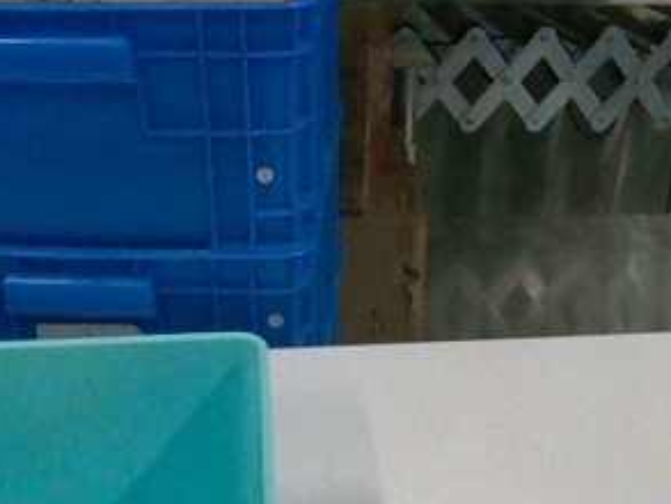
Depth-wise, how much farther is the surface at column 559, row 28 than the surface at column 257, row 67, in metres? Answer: 0.934 metres
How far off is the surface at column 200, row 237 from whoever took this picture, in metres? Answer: 0.630 metres
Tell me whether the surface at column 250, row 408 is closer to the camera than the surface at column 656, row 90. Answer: yes
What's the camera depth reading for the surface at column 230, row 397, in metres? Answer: 0.400 metres
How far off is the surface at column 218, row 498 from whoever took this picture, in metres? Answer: 0.416 metres
